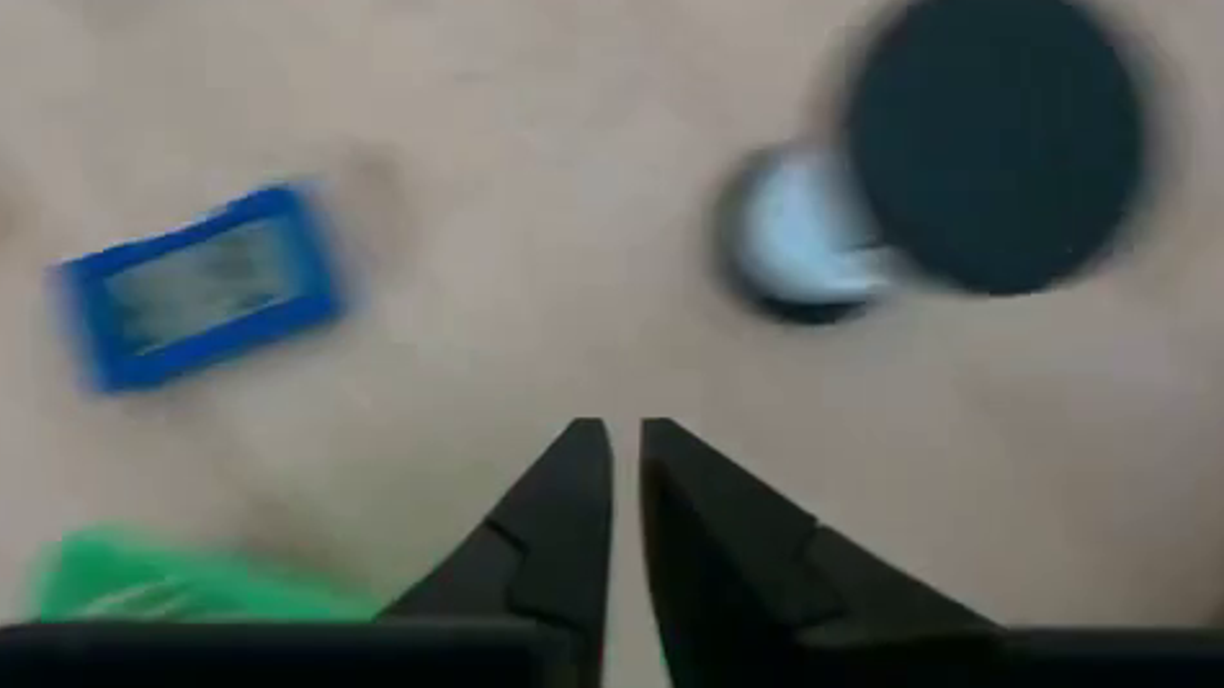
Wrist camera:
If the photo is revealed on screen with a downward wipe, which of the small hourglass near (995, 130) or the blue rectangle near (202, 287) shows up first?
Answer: the small hourglass
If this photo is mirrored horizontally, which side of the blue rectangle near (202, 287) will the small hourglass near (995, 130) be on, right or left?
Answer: left
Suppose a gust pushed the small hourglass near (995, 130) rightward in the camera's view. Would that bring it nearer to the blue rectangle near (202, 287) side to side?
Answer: no
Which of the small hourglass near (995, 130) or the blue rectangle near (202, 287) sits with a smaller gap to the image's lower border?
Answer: the blue rectangle
